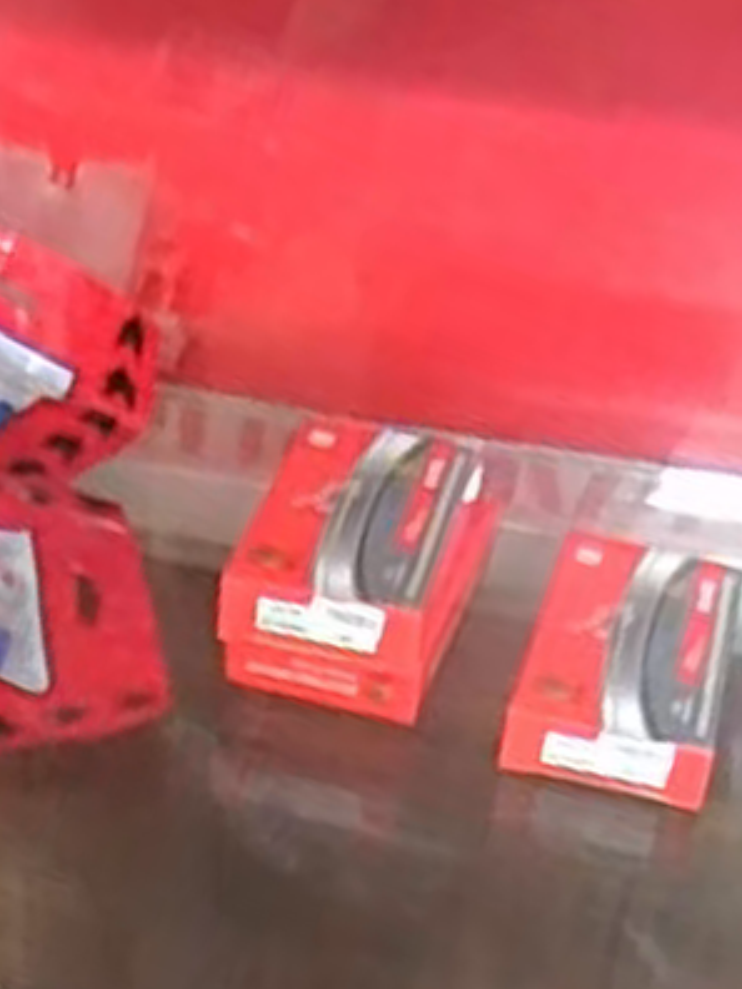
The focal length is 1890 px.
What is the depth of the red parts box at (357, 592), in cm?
55.5
